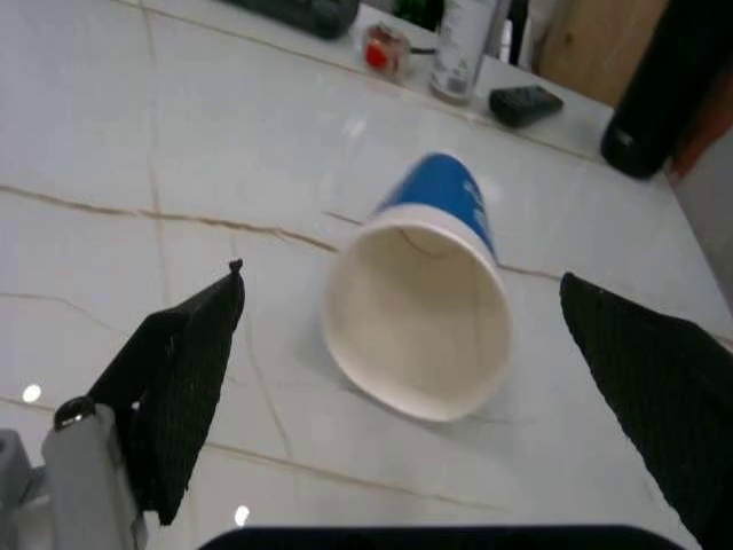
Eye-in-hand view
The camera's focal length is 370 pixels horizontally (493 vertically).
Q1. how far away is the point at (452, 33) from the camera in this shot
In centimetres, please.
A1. 42.7 centimetres

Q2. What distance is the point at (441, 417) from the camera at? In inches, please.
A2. 7.6 inches

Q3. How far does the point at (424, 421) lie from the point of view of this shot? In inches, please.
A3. 7.6 inches

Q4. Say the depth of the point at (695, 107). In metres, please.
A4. 0.401 metres

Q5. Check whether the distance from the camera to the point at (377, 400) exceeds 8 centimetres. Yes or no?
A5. yes

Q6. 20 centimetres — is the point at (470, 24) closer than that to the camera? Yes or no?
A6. no

